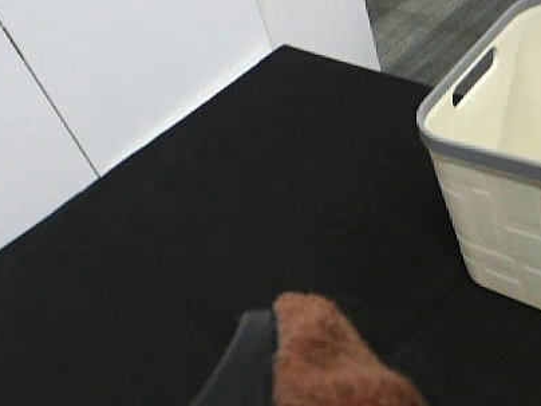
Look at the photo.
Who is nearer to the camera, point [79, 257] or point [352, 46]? point [79, 257]
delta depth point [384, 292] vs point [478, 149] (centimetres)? 13.8 cm
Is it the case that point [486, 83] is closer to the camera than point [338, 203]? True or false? true
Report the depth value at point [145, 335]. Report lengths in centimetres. 63.6 cm
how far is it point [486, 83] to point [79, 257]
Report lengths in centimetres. 47.7 cm
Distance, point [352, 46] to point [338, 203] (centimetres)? 47.0 cm
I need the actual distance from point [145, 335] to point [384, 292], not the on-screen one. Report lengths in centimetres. 23.1 cm
